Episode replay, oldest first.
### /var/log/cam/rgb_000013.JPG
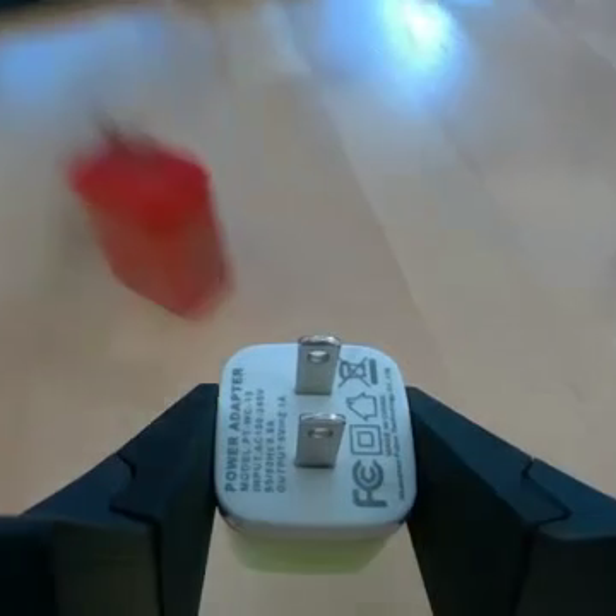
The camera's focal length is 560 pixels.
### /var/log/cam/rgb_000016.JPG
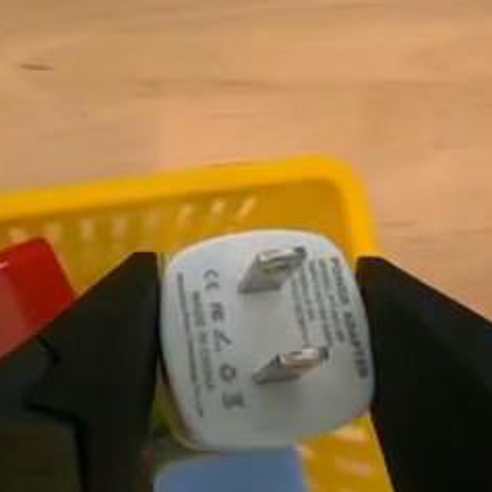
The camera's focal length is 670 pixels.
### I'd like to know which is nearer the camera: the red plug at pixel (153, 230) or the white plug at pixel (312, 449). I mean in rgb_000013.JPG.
white plug

